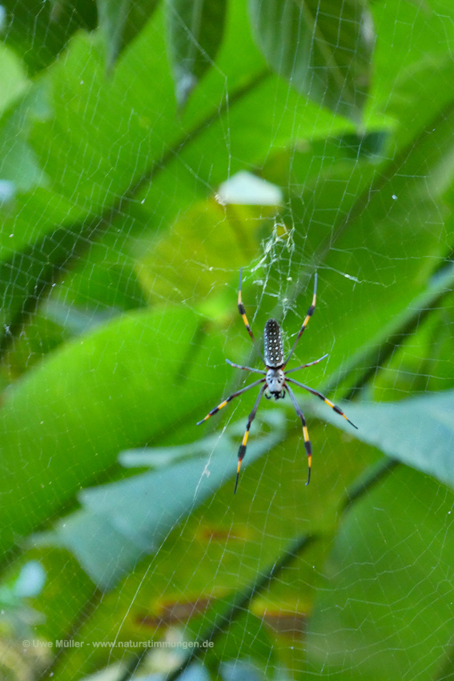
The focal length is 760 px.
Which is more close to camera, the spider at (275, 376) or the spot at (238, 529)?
The spot at (238, 529)

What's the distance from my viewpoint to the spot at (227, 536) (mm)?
227 mm

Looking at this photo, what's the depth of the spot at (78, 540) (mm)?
221 mm

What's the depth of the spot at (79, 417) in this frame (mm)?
230 mm

